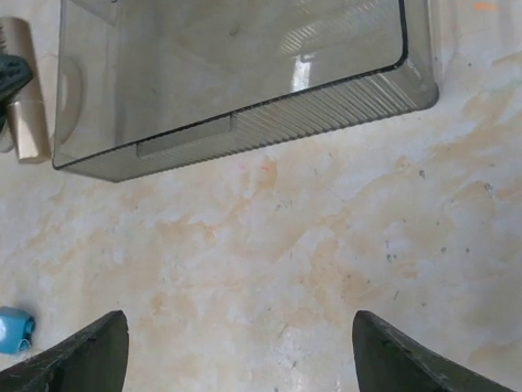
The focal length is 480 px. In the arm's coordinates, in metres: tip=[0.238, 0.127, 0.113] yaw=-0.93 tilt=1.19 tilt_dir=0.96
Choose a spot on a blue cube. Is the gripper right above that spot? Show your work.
Blue cube: at (10, 322)
Going straight down, the gripper lands at: (371, 332)
Offset right in the image ≈ -0.299 m
Offset up in the image ≈ 0.014 m
Image right, in the arm's axes = (cos(yaw), sin(yaw)) = (cos(-0.93), sin(-0.93)) = (0.598, -0.802)
Image up, in the arm's axes = (-sin(yaw), cos(yaw)) = (0.802, 0.598)
Move = offset right * image right + offset up * image up = -0.299 * (0.598, -0.802) + 0.014 * (0.802, 0.598) = (-0.168, 0.248) m
Target = tip + move = (0.238, 0.127) + (-0.168, 0.248) = (0.070, 0.375) m
Length of the move = sqrt((-0.168)^2 + 0.248^2) = 0.300 m
Lined up (within 0.02 m)? 0.300 >= 0.02, so no
